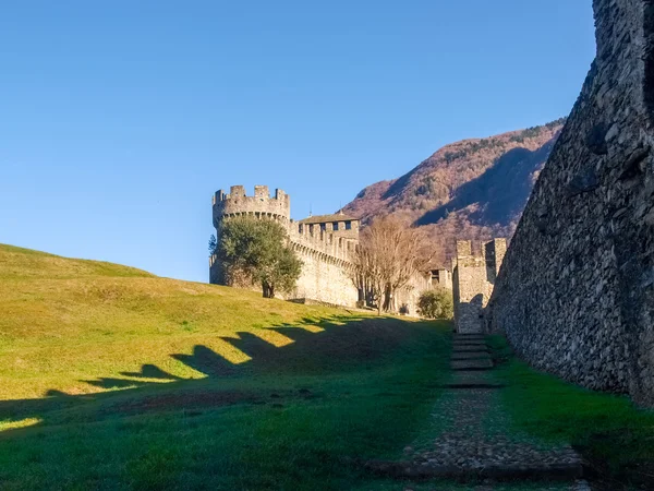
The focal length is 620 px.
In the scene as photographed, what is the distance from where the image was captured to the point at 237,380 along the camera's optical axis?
17688 mm

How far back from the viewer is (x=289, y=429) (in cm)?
678

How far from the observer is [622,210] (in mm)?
7312

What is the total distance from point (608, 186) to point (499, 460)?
4.08 metres

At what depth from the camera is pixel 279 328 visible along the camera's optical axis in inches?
1075

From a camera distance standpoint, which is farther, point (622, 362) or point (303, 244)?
point (303, 244)

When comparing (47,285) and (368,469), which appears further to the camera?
(47,285)

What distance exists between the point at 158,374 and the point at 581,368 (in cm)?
1326

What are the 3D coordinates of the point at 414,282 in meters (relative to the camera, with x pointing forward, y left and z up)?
(70.94, -10.02, -4.17)

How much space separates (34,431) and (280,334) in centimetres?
1661

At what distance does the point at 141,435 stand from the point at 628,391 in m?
5.95

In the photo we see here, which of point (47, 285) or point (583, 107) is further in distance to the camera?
point (47, 285)

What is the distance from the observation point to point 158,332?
1047 inches

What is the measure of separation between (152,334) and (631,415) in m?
22.5

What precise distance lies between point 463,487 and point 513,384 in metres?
8.11

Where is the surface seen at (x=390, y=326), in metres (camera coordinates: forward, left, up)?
(33.62, -3.45, -4.40)

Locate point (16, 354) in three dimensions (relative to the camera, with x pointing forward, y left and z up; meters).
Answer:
(20.89, 10.43, -3.65)

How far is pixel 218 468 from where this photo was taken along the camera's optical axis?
5.11m

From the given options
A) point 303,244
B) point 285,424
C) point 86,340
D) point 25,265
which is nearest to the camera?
point 285,424

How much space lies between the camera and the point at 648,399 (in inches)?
256

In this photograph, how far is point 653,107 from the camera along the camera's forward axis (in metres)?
6.44

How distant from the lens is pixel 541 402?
29.8 ft

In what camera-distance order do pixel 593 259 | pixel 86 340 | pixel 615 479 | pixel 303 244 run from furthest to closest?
1. pixel 303 244
2. pixel 86 340
3. pixel 593 259
4. pixel 615 479
